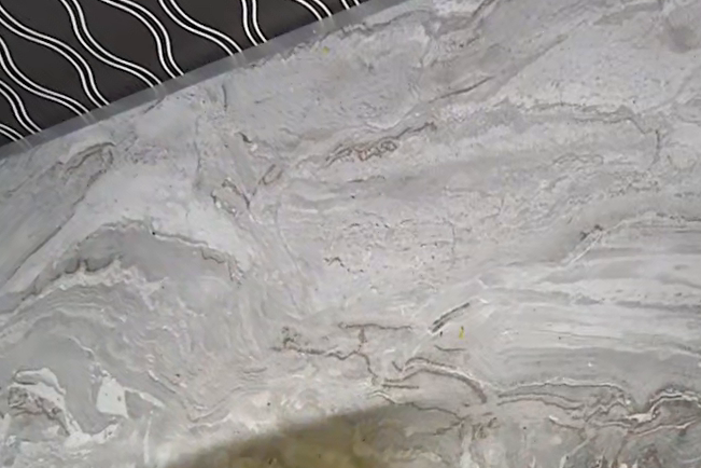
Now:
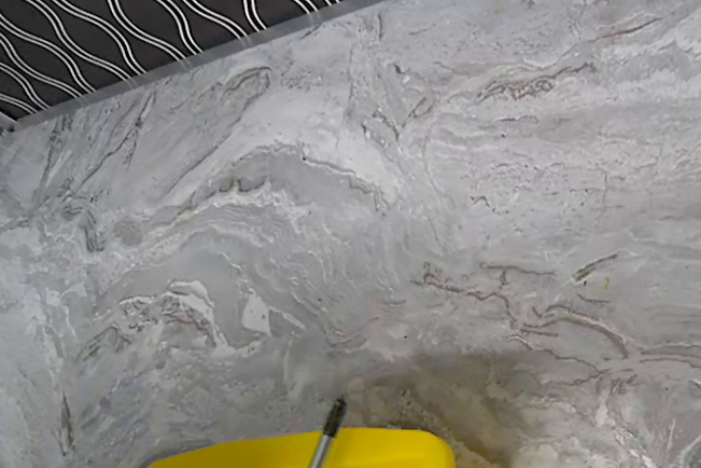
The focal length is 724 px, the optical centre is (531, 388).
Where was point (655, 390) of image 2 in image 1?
[514, 431]
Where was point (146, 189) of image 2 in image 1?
out of view
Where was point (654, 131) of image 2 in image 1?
[494, 182]
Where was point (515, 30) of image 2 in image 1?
[357, 95]
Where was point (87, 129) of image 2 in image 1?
out of view
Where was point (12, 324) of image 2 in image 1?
out of view
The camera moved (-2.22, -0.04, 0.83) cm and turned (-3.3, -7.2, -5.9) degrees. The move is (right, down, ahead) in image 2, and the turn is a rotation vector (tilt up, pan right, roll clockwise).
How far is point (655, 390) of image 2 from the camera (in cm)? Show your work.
In image 1: (514, 431)
Lens distortion: small
With the camera's turn undone = (514, 431) rotated by (3.3, 7.2, 5.9) degrees = (603, 392)
Parallax in x = 603 − 655 = -52 px
Pixels from centre = 603 − 531 = 72 px
Depth = (focal length × move right − pixels from centre × move ahead) ÷ parallax = (724 × (-2.22) − 72 × 0.83) ÷ (-52) = (-1607.28 − 59.76) ÷ (-52) = -1667.04 ÷ (-52) = 32.1 cm
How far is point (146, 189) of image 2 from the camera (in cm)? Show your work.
In image 1: out of view, so can't triangulate
Depth by eye ≈ 57.6 cm
